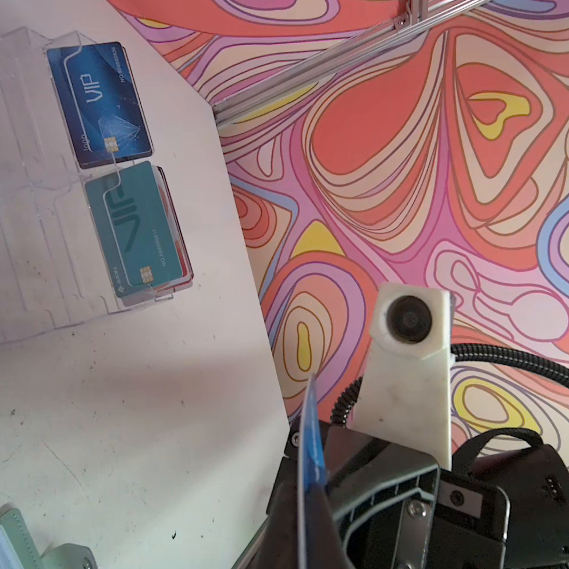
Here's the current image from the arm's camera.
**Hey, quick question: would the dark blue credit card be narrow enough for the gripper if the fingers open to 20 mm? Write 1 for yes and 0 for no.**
0

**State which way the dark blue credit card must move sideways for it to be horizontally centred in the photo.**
right

